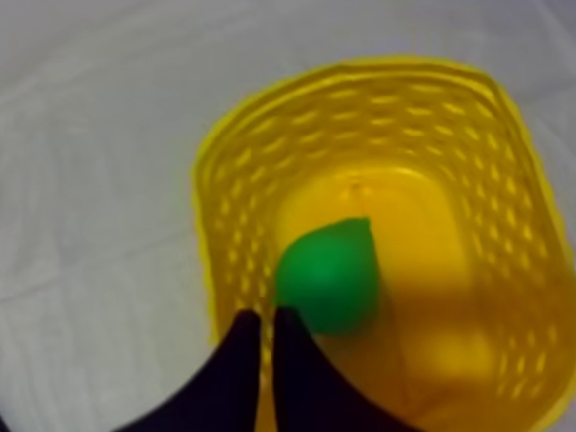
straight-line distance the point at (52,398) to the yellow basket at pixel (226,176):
225 mm
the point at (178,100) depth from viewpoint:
399 mm
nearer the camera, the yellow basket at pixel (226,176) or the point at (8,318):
The yellow basket at pixel (226,176)
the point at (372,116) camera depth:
312 mm
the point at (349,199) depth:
347 mm
